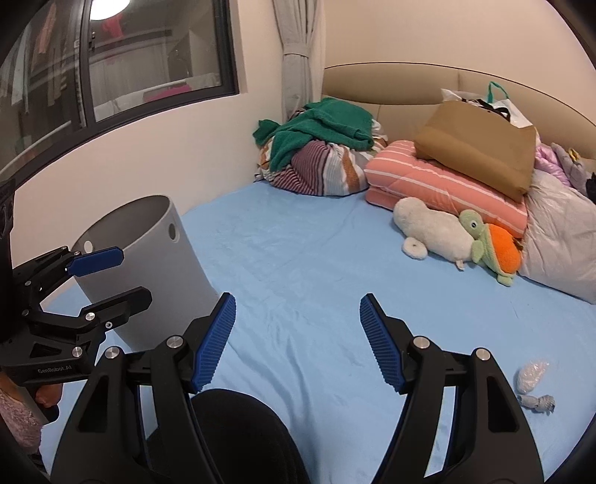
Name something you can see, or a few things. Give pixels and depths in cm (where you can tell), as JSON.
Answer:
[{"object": "crumpled white wrapper", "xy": [532, 374]}, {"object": "dark knee", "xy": [238, 436]}, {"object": "grey bin", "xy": [148, 253], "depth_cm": 25.4}, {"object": "small grey twisted scrap", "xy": [540, 402]}]

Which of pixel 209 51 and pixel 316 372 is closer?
pixel 316 372

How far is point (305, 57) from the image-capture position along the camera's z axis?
3.145ft

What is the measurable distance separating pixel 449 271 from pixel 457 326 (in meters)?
0.177

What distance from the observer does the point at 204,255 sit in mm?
677

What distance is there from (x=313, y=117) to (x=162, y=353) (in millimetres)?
1039

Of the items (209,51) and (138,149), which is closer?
(138,149)

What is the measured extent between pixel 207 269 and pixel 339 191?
584 mm

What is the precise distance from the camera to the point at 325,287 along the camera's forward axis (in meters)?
0.530

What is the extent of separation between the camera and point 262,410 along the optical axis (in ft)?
0.760

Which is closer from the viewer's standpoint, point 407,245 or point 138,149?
point 407,245

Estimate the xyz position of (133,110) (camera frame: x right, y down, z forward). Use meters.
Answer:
(-0.707, -0.556, 0.683)

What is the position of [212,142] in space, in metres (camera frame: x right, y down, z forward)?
(-0.399, -0.455, 0.958)

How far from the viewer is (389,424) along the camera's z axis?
0.256m

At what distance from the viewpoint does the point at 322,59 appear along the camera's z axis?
110.4 cm

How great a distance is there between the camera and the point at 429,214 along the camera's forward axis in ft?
1.904

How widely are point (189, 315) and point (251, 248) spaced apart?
0.366 metres

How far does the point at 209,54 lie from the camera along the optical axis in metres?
0.849
